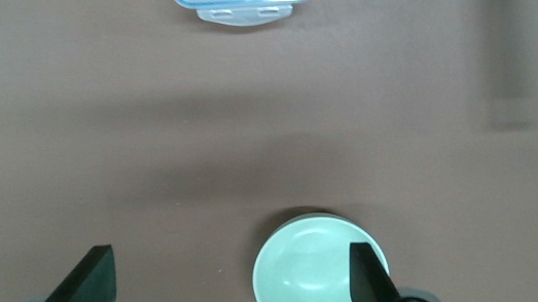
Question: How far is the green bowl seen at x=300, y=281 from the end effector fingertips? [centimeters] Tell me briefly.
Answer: 30.4 cm in a straight line.

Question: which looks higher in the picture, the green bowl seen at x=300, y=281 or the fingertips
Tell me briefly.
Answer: The fingertips are higher in the picture.

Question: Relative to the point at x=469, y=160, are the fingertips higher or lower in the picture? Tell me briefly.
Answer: The fingertips are lower in the picture.

